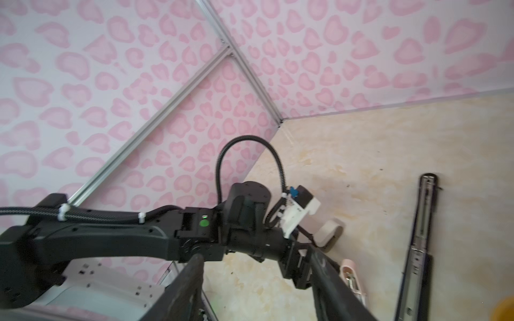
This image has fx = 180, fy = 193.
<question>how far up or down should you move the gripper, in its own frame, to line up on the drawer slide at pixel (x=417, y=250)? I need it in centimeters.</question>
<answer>16.0 centimeters down</answer>
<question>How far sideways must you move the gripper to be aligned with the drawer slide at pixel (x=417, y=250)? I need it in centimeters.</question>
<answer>25.9 centimeters to the right</answer>
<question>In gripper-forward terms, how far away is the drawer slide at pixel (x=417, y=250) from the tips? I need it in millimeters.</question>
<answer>About 131 millimeters</answer>
